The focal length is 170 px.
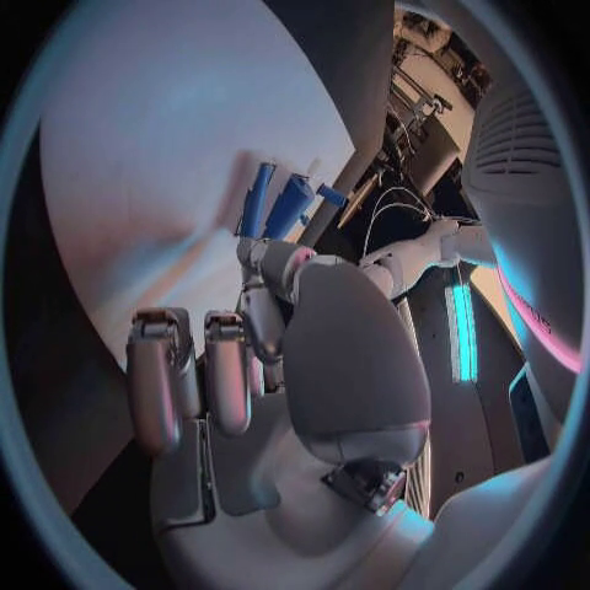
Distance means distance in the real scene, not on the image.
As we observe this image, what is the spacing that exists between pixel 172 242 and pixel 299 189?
0.10m

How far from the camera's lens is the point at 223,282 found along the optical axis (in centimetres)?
19.7

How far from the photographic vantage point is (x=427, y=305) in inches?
82.85

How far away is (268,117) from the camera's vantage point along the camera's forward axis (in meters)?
0.09

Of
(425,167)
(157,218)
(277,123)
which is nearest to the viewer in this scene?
(157,218)

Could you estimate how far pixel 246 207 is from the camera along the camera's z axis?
11.2 centimetres

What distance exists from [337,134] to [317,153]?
1.67 inches

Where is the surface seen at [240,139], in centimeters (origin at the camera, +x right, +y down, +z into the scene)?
(-3.1, -7.6, 8.2)

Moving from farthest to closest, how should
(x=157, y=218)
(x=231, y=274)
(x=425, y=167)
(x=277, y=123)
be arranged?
(x=425, y=167) → (x=231, y=274) → (x=277, y=123) → (x=157, y=218)

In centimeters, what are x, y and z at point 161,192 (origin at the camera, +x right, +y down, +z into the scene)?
(-6.6, -4.1, 6.2)

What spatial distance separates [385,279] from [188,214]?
1.228ft

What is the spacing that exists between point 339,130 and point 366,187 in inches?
62.71

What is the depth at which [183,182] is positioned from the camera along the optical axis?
71 mm

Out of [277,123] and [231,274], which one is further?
[231,274]

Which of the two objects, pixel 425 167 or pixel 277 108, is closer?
pixel 277 108

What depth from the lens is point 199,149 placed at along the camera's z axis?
6.6 cm

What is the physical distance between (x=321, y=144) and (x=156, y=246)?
186 mm

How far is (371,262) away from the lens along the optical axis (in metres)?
0.37

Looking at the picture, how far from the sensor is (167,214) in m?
0.07

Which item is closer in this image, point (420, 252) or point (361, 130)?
point (361, 130)

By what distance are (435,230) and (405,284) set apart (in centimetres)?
20.6

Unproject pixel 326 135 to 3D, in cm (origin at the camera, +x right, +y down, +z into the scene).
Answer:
(4.1, -14.7, 15.7)

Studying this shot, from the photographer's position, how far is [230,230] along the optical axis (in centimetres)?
12.9
